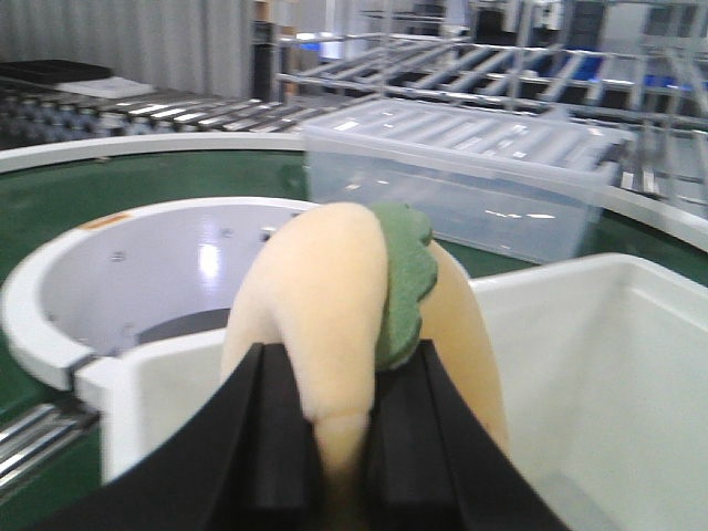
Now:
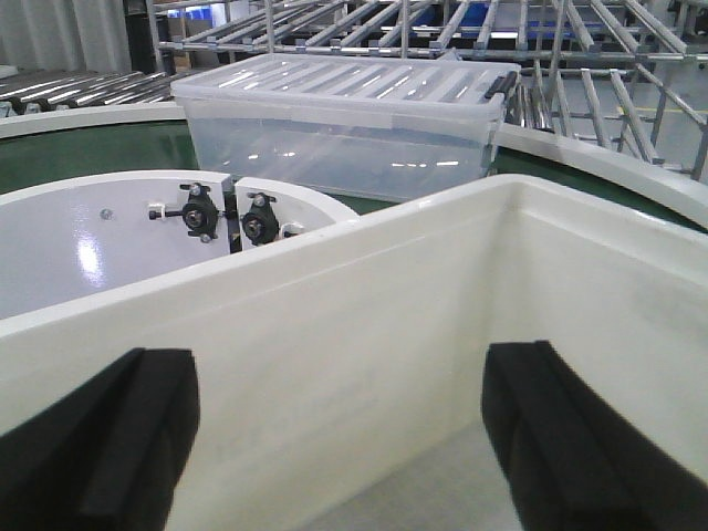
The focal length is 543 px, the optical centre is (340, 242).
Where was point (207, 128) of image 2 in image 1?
[323, 164]
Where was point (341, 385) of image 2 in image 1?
hidden
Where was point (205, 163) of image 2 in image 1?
[316, 195]
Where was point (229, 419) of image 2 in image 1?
hidden
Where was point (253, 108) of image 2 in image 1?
[369, 152]
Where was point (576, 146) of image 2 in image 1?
[681, 217]
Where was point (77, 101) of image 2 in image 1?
[203, 123]
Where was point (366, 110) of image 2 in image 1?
[475, 164]
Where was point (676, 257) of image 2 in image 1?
out of view
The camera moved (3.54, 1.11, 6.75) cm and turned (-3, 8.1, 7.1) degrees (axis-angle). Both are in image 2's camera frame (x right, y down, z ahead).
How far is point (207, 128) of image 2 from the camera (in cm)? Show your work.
Match in image 1: (323, 164)
Lens distortion: small
Corrected for the turn = (323, 164) rotated by (3, -8.1, -7.1) degrees = (233, 141)
Parallax in x = 233 − 207 = 26 px
Pixels from centre = 233 − 340 = -107 px
Depth = (focal length × move right − pixels from centre × move ahead) ÷ parallax = (543 × 3.54 − (-107) × 6.75) ÷ 26 = (1922.22 − (-722.25)) ÷ 26 = 2644.47 ÷ 26 = 101.7 cm
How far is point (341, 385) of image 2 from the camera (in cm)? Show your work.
Match in image 1: hidden, so can't triangulate
Depth by eye ≈ 35.8 cm
